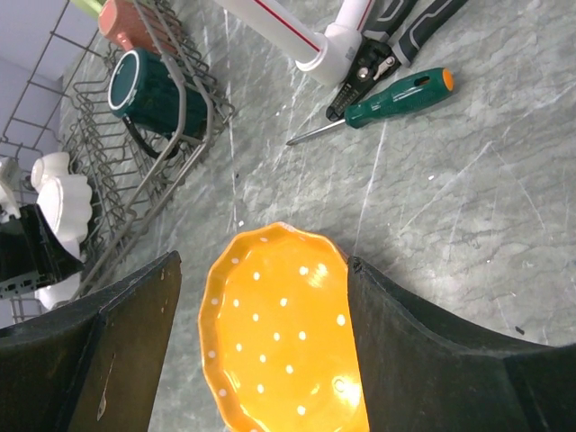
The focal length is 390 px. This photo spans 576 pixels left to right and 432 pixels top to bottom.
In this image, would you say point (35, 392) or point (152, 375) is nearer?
point (35, 392)

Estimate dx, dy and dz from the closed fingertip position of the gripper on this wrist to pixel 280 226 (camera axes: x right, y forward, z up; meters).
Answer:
(0.004, 0.172, 0.010)

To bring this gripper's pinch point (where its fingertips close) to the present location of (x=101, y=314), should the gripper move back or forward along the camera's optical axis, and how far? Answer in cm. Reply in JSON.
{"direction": "back", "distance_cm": 6.3}

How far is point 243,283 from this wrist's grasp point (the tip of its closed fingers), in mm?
222

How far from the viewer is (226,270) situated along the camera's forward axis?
0.37 metres

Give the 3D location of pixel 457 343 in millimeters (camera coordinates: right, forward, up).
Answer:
(30, 69, -22)

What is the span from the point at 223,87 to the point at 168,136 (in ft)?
0.29

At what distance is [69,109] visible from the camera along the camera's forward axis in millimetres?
767

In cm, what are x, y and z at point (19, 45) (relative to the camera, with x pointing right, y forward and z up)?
(-54.0, 75.7, 34.2)

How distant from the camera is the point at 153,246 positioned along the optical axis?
0.52m

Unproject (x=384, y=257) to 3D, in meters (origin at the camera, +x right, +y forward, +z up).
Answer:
(0.077, 0.314, -0.033)

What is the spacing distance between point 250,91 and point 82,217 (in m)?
0.35

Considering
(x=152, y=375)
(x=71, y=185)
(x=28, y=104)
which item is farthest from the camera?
(x=28, y=104)

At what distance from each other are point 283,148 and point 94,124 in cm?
44.8

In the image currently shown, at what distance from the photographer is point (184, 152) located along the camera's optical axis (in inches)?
19.69

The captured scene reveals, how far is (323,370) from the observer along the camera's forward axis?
30.3 cm

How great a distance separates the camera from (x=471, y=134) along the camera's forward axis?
0.29 metres

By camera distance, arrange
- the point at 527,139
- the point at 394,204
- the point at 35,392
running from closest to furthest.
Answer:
the point at 35,392, the point at 527,139, the point at 394,204

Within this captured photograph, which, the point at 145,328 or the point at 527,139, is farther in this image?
the point at 527,139

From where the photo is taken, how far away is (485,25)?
0.29 m

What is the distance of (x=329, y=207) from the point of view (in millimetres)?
353

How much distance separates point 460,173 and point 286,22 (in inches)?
6.61

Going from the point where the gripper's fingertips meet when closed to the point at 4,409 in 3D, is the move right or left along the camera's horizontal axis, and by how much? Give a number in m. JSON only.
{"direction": "left", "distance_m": 0.031}

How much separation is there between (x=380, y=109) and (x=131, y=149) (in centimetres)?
40.8

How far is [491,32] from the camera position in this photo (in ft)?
0.94

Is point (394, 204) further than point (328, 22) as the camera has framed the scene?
No

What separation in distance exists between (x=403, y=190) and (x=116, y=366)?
26.4 centimetres
